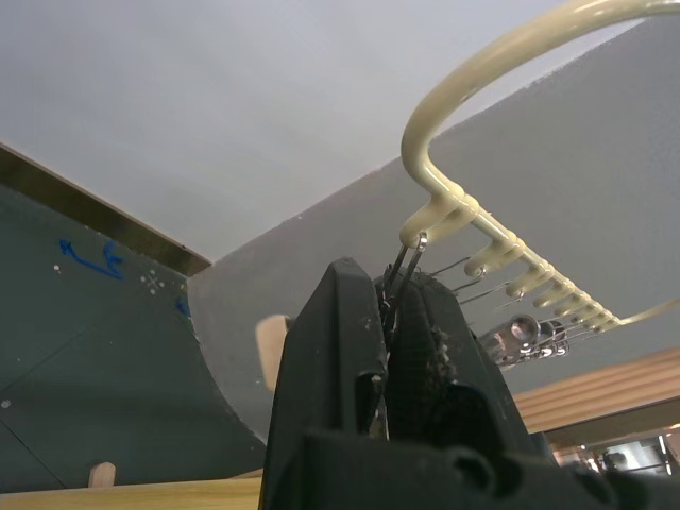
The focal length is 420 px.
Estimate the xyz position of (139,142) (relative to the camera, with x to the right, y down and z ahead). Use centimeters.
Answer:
(-36.9, -20.7, 76.2)

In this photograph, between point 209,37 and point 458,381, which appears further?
point 209,37

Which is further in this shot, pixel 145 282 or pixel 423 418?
pixel 145 282

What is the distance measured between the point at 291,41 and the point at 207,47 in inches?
5.11

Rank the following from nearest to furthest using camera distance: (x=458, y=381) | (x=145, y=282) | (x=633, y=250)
(x=458, y=381) → (x=633, y=250) → (x=145, y=282)

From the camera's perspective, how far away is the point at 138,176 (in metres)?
0.82

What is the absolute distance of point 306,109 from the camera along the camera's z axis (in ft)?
2.50

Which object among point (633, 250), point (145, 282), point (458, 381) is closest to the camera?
point (458, 381)

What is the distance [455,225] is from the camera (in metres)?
0.10

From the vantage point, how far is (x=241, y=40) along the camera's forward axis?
0.64m

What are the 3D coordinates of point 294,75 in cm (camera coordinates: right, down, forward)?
(-7.9, -30.2, 70.3)

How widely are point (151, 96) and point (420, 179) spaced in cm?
74.0

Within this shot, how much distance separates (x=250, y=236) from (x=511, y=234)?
0.93m

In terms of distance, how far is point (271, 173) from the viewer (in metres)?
0.87

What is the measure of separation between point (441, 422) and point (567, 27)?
3.07 inches

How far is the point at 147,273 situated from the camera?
1012mm

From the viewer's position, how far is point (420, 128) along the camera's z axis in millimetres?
80

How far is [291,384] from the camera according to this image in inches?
2.71

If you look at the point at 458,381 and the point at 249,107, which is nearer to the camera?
the point at 458,381

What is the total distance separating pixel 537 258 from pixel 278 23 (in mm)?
630

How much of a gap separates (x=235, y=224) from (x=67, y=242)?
34.5cm

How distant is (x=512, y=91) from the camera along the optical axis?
0.77m

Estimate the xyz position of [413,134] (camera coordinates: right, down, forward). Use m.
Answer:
(0.014, -0.023, 0.081)
